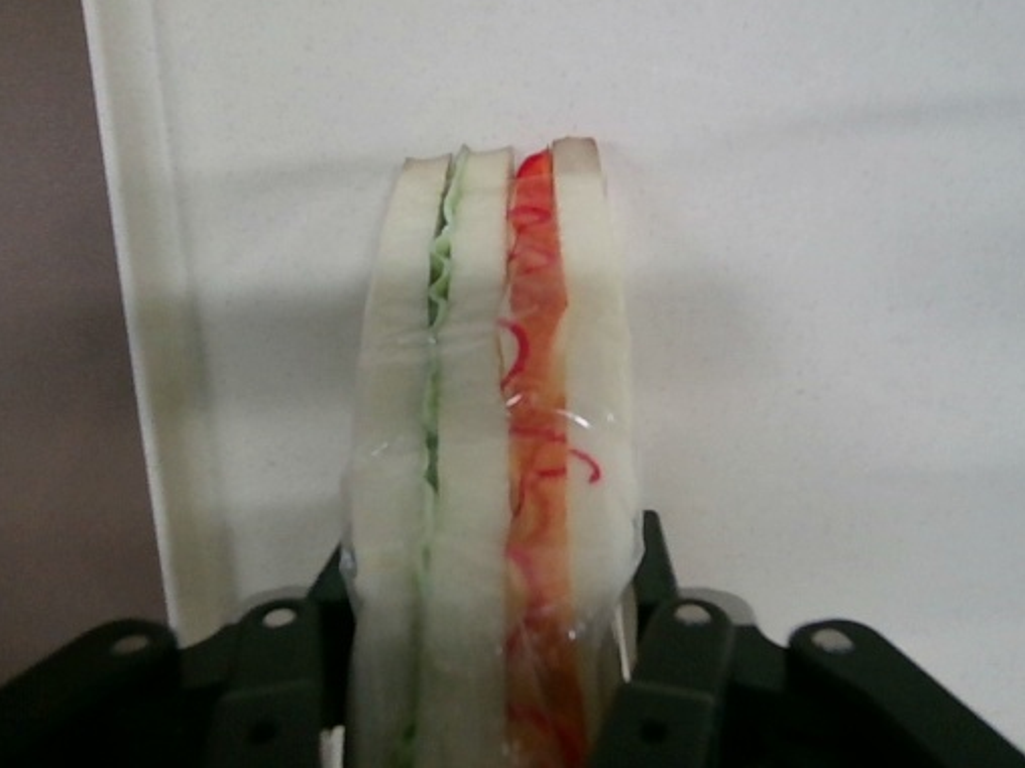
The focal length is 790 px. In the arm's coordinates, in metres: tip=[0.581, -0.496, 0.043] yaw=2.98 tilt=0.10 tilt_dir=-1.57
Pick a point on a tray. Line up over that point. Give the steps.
Tray: pixel (876, 51)
Going straight down, the gripper lands at: (512, 545)
Offset right in the picture ≈ 0.088 m
Offset up in the picture ≈ 0.110 m
Picture right, in the arm's axes = (cos(yaw), sin(yaw)) = (cos(2.98), sin(2.98)) = (-0.987, 0.161)
Picture up, in the arm's axes = (-sin(yaw), cos(yaw)) = (-0.161, -0.987)
Move = offset right · picture right + offset up · picture up = 0.088 · (-0.987, 0.161) + 0.110 · (-0.161, -0.987) = (-0.105, -0.094) m
Goal = tip + move = (0.581, -0.496) + (-0.105, -0.094) = (0.476, -0.590) m
Distance to move = √((-0.105)² + (-0.094)²) = 0.141 m
Lined up before moving (within 0.02 m)? 0.141 ≥ 0.02, so no
